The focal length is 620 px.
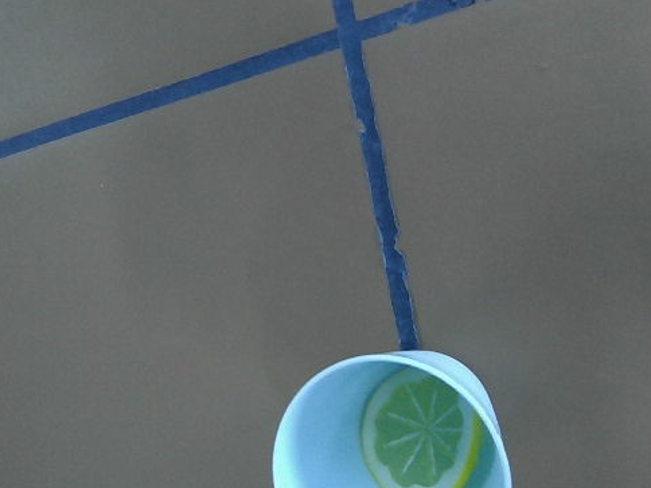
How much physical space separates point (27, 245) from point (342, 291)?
0.18m

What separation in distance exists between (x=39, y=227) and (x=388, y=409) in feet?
0.71

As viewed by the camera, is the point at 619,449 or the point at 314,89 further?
the point at 314,89

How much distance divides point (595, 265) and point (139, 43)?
0.25 meters

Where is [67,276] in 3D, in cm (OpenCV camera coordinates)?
(-14.0, 1.7, 33.8)

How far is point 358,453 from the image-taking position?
26.1 centimetres

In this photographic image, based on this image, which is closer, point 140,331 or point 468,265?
point 468,265

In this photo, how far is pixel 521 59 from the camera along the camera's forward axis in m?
0.27

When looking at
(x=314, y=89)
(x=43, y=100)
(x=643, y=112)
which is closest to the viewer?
(x=643, y=112)

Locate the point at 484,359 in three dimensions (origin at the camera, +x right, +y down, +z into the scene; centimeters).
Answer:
(6.8, 5.0, 26.8)

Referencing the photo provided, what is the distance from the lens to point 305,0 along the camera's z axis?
297mm

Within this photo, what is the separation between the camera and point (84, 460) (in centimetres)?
33.3

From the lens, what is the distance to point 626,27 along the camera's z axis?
9.94 inches

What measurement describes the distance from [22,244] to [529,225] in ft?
0.89

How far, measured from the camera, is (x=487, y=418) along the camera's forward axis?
0.615 ft

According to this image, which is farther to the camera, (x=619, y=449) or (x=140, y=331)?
(x=140, y=331)

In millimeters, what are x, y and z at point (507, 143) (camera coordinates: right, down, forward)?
(78, -43, 267)

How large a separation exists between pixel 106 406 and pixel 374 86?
21.4 centimetres

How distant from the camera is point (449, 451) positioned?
256mm

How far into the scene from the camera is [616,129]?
0.25 meters

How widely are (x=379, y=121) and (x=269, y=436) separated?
15.8 centimetres

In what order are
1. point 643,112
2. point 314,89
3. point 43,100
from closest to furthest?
1. point 643,112
2. point 314,89
3. point 43,100

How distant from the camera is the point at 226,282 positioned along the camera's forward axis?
308 millimetres
